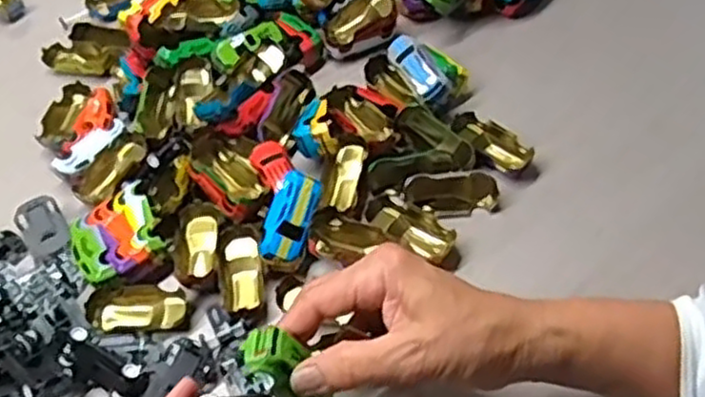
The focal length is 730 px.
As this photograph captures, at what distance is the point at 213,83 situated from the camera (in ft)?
1.985

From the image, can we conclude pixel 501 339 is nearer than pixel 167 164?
Yes

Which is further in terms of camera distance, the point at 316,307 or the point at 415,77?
the point at 415,77

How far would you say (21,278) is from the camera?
0.501 m

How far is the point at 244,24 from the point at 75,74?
156 millimetres

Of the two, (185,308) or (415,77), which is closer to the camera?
(185,308)

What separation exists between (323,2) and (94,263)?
0.299 m

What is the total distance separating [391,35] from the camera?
0.629 m

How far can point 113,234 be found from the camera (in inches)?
19.90

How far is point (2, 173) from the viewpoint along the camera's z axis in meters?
0.581

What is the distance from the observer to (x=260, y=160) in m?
0.530

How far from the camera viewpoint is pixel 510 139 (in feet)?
1.803

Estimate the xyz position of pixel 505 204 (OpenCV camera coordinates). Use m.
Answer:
(0.109, 0.004, 0.523)

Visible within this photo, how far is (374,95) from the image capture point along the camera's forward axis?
56.7 cm

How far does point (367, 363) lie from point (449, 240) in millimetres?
173

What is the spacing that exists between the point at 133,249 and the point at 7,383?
11.2 cm

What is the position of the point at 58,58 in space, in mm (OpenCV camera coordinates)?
(-262, -125, 656)

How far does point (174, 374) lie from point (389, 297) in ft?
0.539

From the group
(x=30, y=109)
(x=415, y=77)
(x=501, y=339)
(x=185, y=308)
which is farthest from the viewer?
(x=30, y=109)

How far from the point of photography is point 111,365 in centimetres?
44.2

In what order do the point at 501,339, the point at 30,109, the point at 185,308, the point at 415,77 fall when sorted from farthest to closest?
the point at 30,109, the point at 415,77, the point at 185,308, the point at 501,339

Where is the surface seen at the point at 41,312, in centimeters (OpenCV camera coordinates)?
(-20.5, 7.5, 48.5)

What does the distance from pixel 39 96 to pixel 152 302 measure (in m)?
0.253
